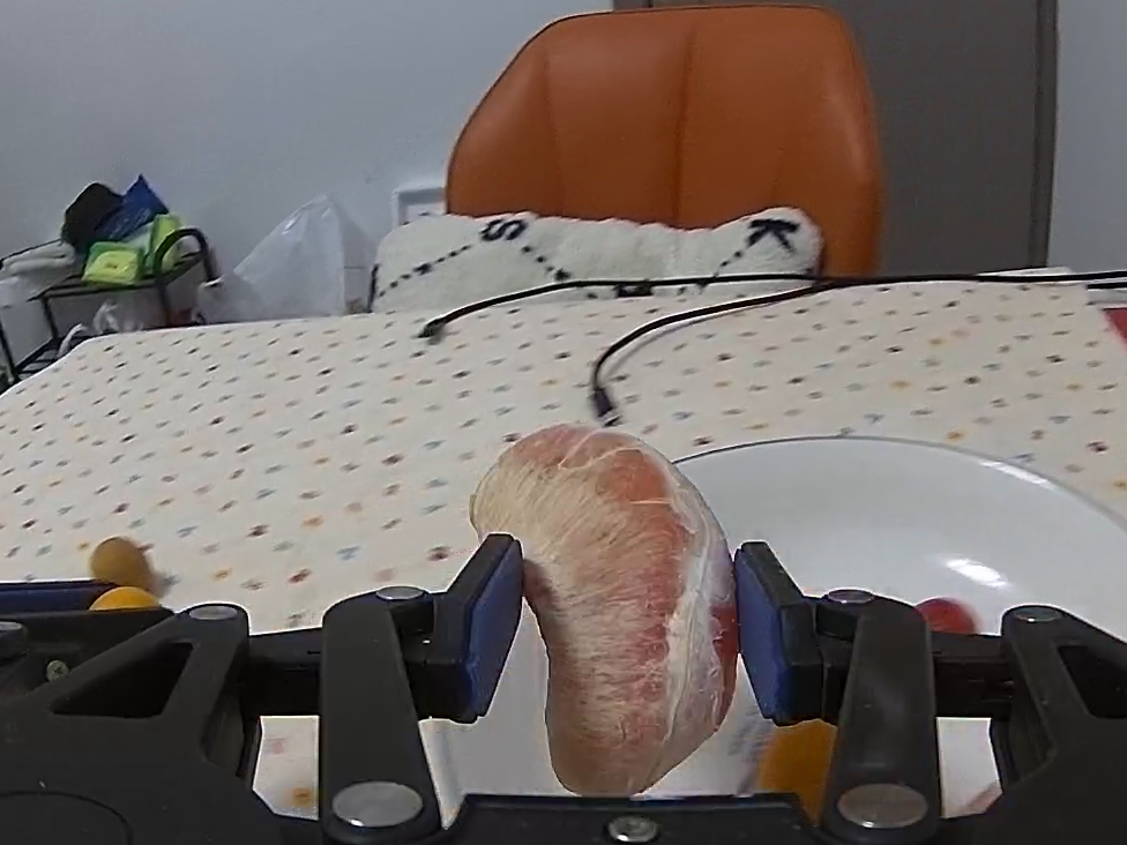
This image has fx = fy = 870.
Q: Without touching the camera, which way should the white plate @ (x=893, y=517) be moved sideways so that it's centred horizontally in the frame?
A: Left
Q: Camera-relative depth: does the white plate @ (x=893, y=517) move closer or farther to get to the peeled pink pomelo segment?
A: Closer
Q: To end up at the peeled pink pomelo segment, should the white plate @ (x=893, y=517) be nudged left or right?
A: Left
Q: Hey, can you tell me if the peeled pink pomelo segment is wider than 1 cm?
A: Yes
